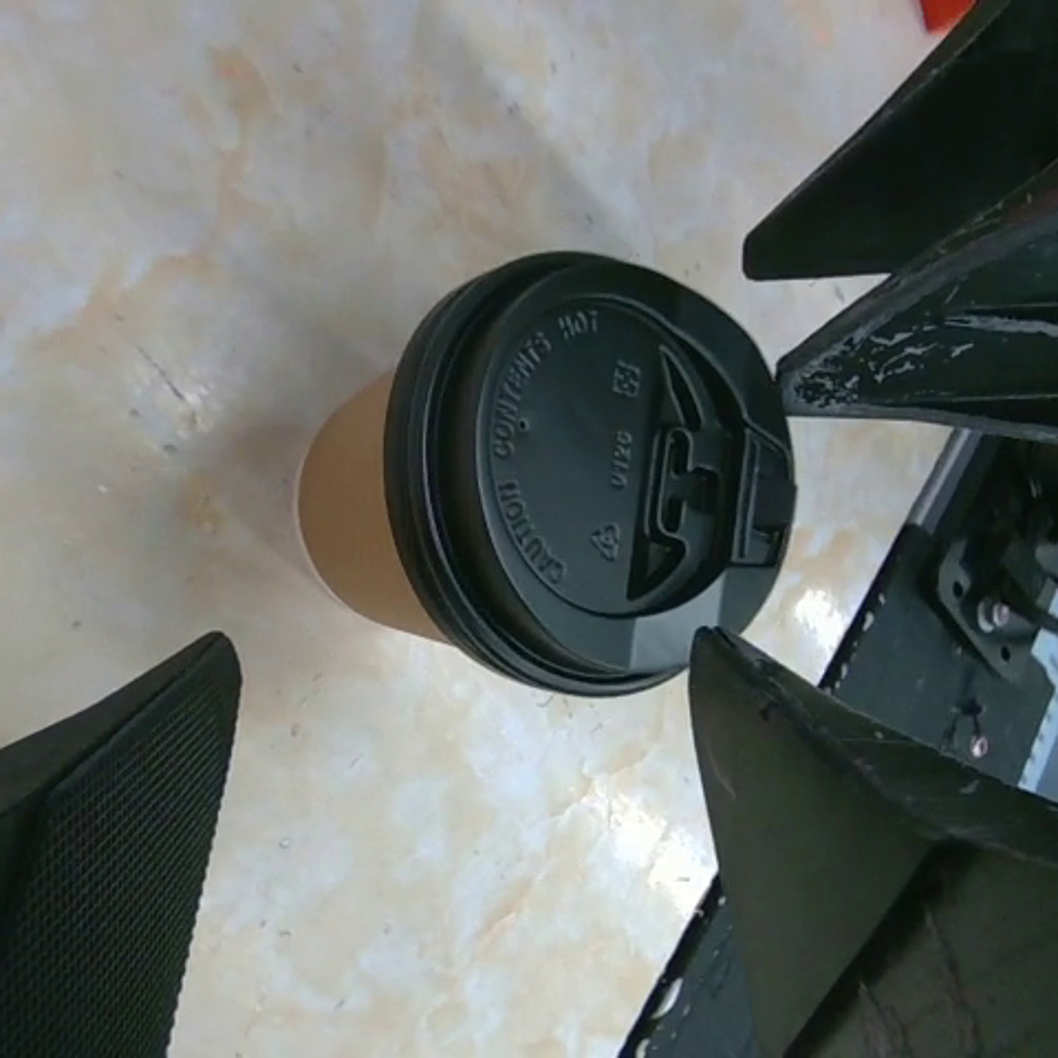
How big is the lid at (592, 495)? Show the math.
Physical size ≈ 8.4 cm
Endpoints: (565, 253), (614, 693)
Apparent size = √((614 - 565)² + (693 - 253)²) = 443 px
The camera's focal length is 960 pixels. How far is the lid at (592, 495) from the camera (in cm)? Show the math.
Depth = focal length · physical size / apparent size = 960 · 8.4 / 443 = 18.2 cm
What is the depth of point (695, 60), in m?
0.339
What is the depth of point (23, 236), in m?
0.222
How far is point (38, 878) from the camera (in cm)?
7.9
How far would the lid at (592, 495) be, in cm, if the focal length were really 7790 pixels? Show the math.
Depth = focal length · physical size / apparent size = 7790 · 8.4 / 443 = 147.7 cm
